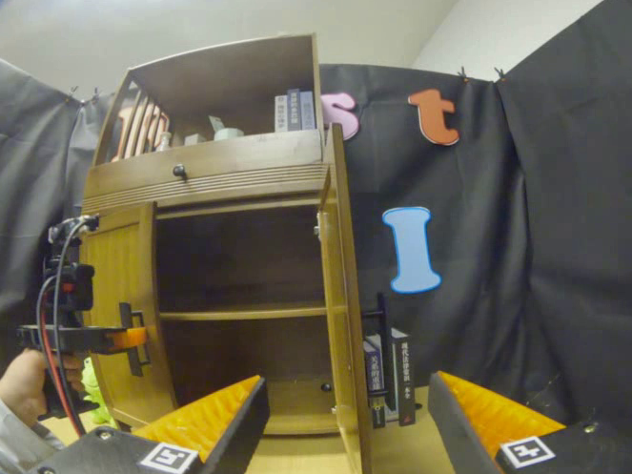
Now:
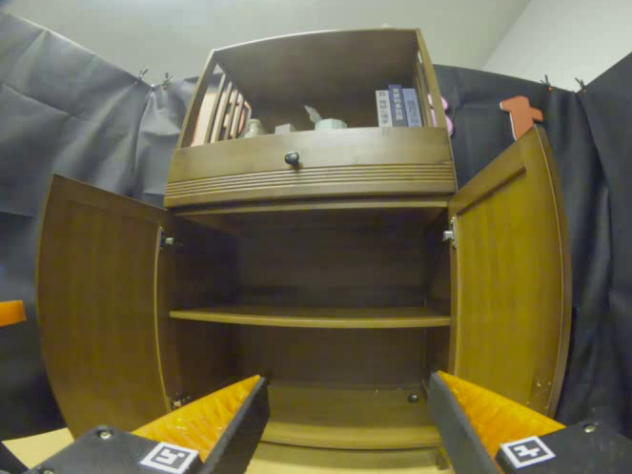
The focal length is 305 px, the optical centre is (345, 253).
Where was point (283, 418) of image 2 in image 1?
hidden
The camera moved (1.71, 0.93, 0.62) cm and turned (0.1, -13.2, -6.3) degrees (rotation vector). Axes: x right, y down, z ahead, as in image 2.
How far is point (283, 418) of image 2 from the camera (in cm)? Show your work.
In image 1: hidden, so can't triangulate
Estimated depth: about 77.1 cm
